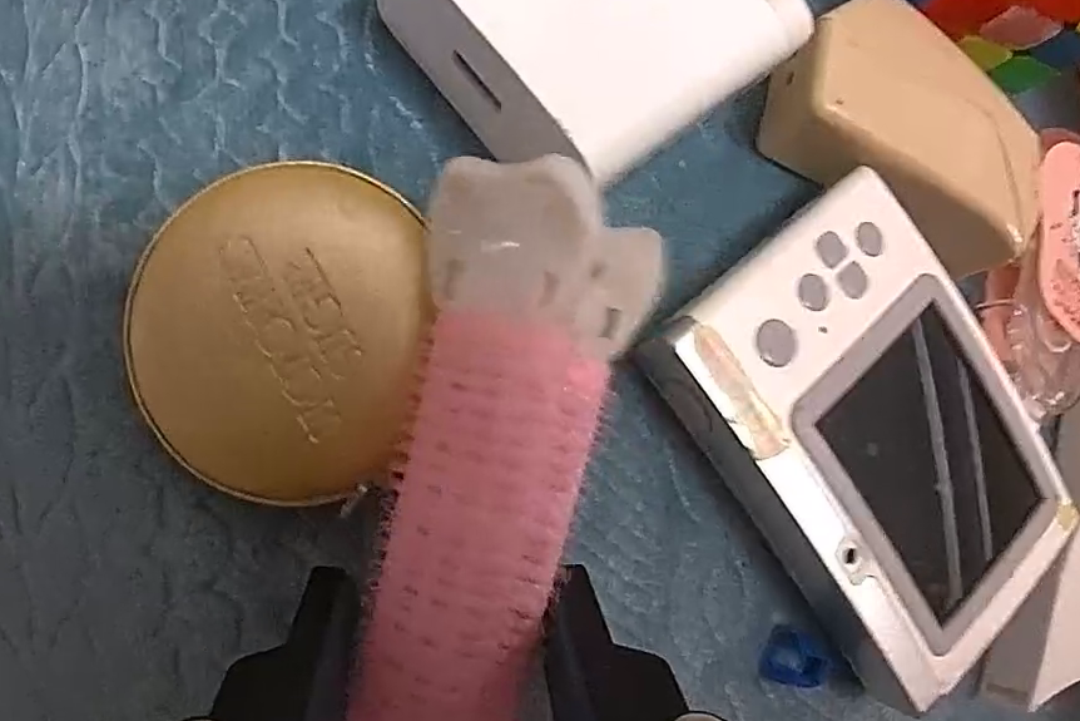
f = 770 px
Question: From the viewpoint of someone facing the lens, which side is the pink tape roll @ (1076, 250) on when compared to the gold round compact @ (273, 331), left or right?
Answer: left

Question: Would the pink tape roll @ (1076, 250) be right of centre in a horizontally flipped copy of this image?
Answer: no

Question: Should someone behind the camera, looking the same way, grab the beige box @ (897, 128) with their left or right hand if they want to reach across their body?
Answer: left

Question: If the aim is to nudge the pink hair roller @ (486, 522) so it ends up further from the gold round compact @ (273, 331), should the gripper contact the pink hair roller @ (486, 522) on its right or left side from the camera's perspective?
Answer: left

Question: Swinging the camera left or right: which one points it more away from the beige box @ (897, 128)?
Answer: left

